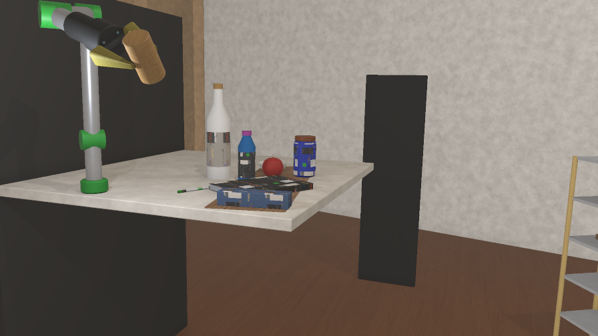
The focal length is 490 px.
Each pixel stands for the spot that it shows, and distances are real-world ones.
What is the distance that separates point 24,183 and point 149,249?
29.04 inches

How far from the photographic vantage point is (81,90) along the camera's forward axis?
1.649m

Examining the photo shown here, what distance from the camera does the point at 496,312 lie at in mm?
2626

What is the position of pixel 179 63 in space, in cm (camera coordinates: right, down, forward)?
(-53.7, -46.8, 218.1)

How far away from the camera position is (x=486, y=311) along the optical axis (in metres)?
2.632

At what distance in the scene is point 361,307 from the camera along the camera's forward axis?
8.720ft

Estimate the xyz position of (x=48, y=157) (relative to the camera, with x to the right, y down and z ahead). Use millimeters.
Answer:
(-794, -35, 1541)

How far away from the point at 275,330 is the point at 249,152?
4.044 ft

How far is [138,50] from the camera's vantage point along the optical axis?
0.841 meters

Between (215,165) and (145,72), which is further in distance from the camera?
(215,165)

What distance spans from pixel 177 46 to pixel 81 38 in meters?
1.269

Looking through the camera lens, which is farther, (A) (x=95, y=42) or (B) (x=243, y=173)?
(B) (x=243, y=173)

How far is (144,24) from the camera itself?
6.352 feet

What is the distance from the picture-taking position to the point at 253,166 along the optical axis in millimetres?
1501

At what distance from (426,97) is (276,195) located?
6.040ft

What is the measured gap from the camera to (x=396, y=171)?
2.874 meters

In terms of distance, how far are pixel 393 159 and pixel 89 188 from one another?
6.348ft

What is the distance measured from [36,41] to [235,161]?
0.805 metres

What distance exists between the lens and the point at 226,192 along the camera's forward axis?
46.83 inches

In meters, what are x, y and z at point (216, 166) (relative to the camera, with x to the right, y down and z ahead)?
(-0.260, -0.005, 1.535)

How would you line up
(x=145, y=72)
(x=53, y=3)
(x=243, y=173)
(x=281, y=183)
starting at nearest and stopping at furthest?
(x=145, y=72), (x=53, y=3), (x=281, y=183), (x=243, y=173)

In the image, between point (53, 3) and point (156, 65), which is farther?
point (53, 3)

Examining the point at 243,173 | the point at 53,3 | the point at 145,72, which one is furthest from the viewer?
the point at 243,173
